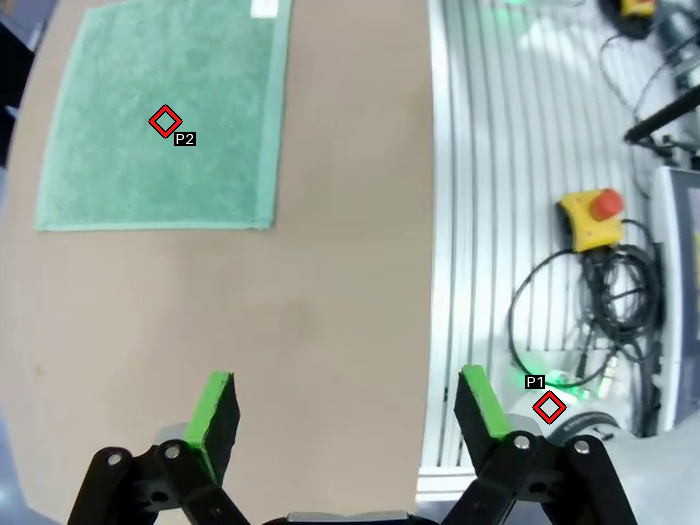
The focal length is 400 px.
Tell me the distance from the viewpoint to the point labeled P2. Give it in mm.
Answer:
408 millimetres
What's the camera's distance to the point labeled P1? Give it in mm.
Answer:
450 millimetres
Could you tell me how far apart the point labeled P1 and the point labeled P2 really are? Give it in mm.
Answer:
593 millimetres
